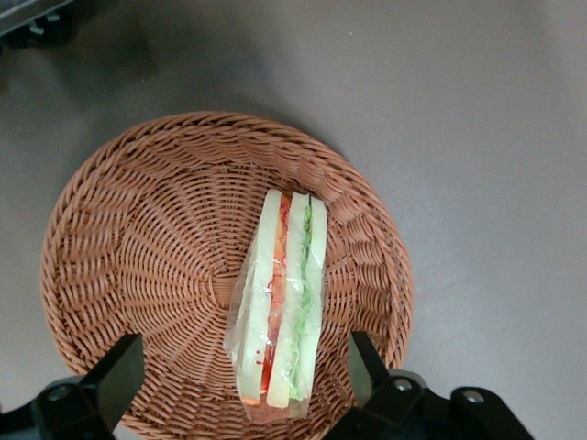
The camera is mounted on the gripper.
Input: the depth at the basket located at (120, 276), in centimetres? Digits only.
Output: 32.4
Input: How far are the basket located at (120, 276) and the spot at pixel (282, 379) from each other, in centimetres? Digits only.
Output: 19.9
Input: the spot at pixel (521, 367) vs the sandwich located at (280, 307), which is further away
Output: spot at pixel (521, 367)
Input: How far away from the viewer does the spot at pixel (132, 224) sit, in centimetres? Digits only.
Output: 31.0
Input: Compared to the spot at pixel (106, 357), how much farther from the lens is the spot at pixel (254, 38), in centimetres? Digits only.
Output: 15.9
